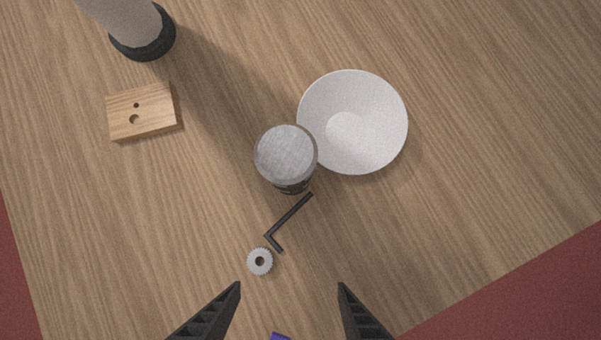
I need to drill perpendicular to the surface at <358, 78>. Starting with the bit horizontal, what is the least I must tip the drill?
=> ~44°.
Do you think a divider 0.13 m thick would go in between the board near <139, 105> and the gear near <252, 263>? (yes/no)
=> Yes.
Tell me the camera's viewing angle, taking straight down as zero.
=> ~10°.
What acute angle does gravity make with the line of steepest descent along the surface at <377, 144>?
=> ~44°.
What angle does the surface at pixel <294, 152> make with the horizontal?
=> ~0°.
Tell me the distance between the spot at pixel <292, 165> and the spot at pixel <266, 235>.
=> ~0.15 m.
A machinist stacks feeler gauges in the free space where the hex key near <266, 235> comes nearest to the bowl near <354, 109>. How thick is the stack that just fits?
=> ~0.05 m.
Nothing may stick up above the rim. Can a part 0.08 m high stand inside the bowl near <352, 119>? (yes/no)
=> No.
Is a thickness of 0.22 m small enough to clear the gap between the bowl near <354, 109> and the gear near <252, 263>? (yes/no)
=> No.
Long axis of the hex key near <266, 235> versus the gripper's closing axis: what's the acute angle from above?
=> ~43°.
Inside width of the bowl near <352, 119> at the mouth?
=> ~0.13 m.
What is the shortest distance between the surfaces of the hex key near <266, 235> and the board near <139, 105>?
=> ~0.19 m.
